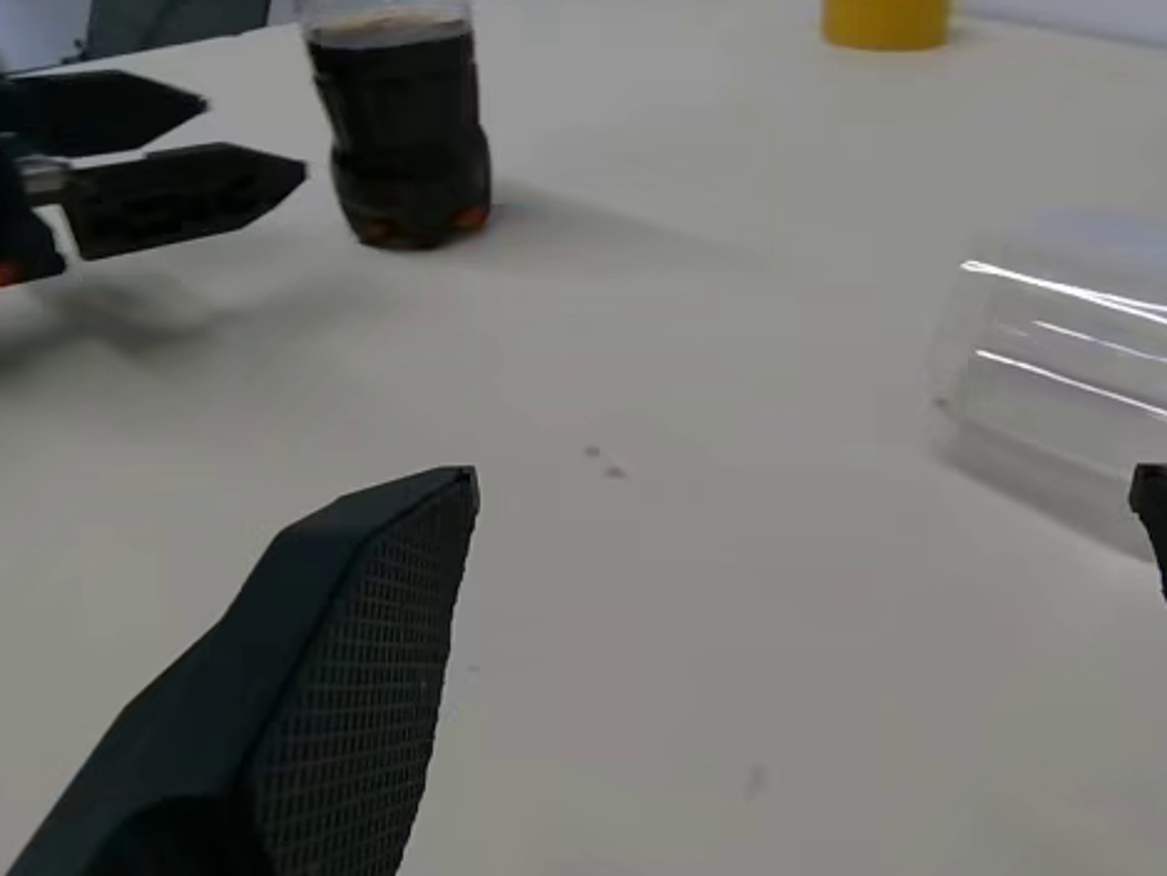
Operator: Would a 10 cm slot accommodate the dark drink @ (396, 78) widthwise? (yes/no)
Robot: Yes.
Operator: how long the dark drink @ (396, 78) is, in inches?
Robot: Roughly 3.1 in.
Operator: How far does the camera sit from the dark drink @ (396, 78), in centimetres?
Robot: It's roughly 33.5 cm from the lens.
